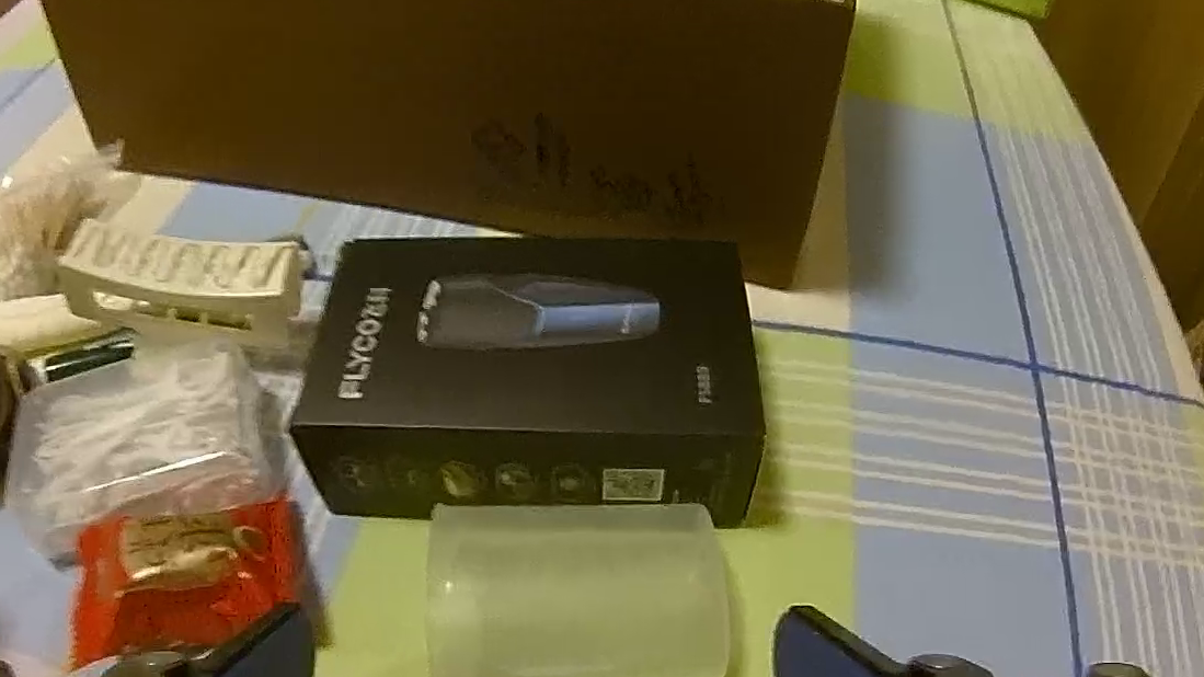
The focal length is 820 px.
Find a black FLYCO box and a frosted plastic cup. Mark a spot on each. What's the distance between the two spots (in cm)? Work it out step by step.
Black FLYCO box: at (469, 370), depth ≈ 22.0 cm
Frosted plastic cup: at (542, 598), depth ≈ 19.4 cm
Difference across the image ≈ 5.9 cm
Depth difference = 22.0 - 19.4 = 2.6 cm
Distance = √(difference across the image² + depth difference²) = √(5.9² + 2.6²) = 6.4 cm
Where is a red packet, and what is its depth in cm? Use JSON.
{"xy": [195, 578], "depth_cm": 20.4}
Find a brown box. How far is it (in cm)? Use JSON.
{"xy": [518, 20], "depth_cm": 23.7}
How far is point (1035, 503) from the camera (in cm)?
23.4
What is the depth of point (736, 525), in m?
0.234
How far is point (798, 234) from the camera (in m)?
0.270
